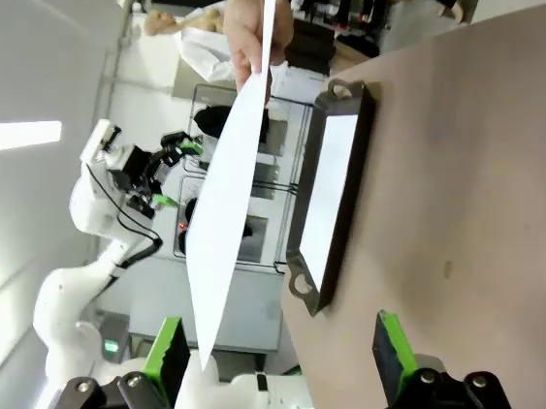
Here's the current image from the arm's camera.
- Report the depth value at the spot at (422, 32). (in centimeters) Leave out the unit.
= 193.1
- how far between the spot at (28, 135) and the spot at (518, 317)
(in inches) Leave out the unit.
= 126.1
